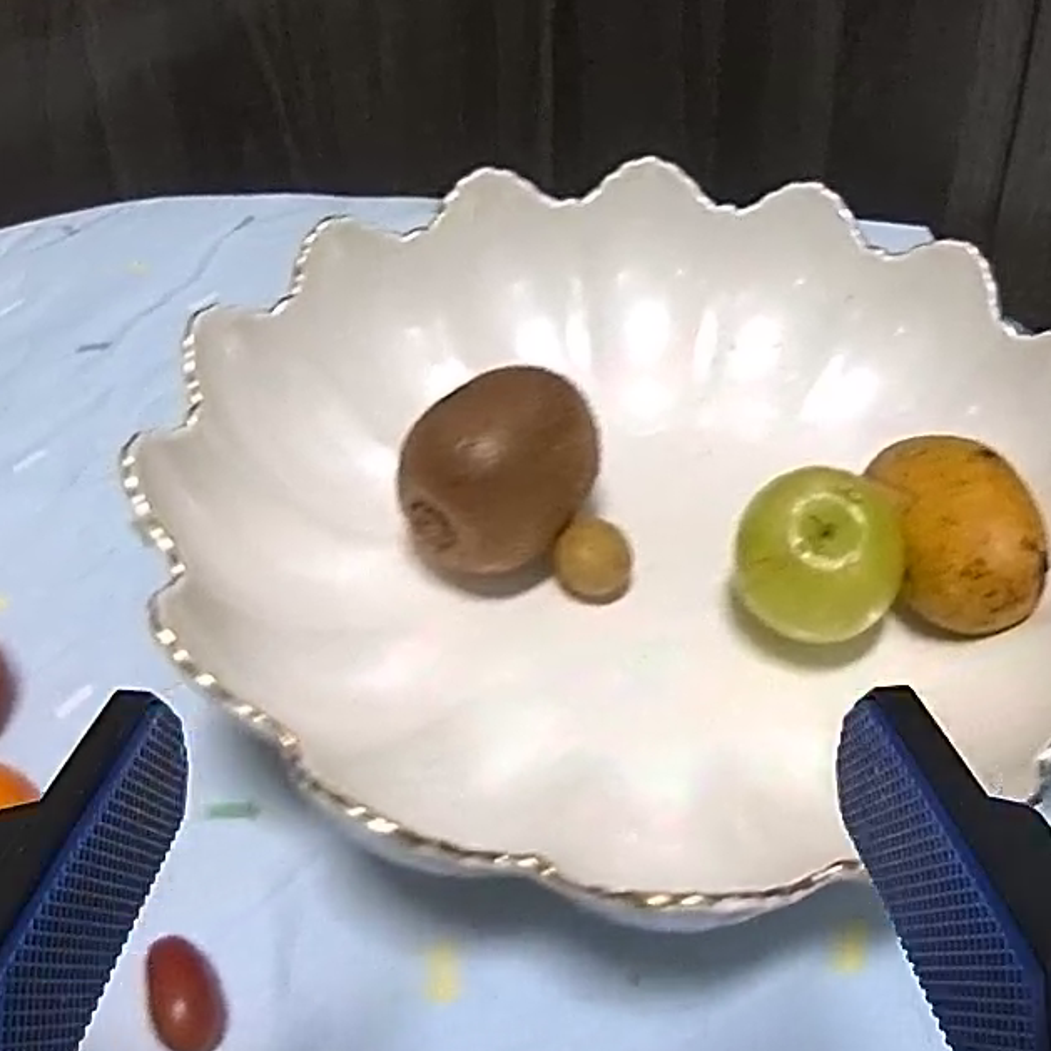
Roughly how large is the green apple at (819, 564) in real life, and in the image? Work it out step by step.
True span ≈ 4.8 cm
Edge pixels: (819, 467), (819, 644)
Span in pixels = 644 − 467 = 177 px
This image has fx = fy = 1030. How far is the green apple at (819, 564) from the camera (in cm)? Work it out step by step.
Distance from the camera = focal length × true span ÷ span in pixels = 1030 × 4.8 ÷ 177 = 27.9 cm
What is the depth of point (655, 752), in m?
0.258
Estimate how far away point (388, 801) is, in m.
0.225
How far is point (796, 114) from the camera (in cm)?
56.3
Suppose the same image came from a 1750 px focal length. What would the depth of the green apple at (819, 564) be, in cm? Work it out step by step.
Distance from the camera = focal length × true span ÷ span in pixels = 1750 × 4.8 ÷ 177 = 47.5 cm
